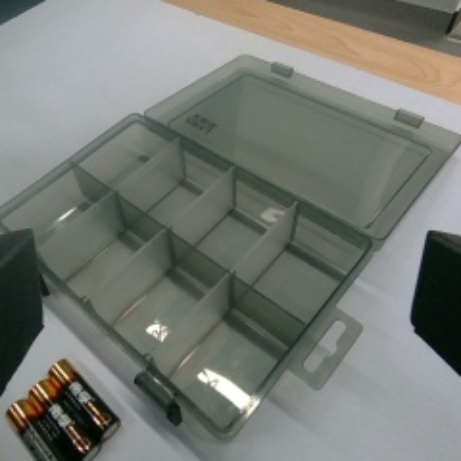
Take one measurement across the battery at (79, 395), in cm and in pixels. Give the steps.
Physical size ≈ 4.9 cm
Edge pixels: (54, 366), (112, 433)
Apparent size = √((112 − 54)² + (433 − 366)²) = 89 px
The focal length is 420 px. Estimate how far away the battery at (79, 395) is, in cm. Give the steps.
Depth = focal length × physical size ÷ apparent size = 420 × 4.9 ÷ 89 = 23.1 cm
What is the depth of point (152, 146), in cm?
33.8
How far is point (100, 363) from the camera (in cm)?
24.7
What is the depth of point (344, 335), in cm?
20.6
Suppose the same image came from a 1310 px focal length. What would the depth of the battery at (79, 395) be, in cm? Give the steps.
Depth = focal length × physical size ÷ apparent size = 1310 × 4.9 ÷ 89 = 72.1 cm
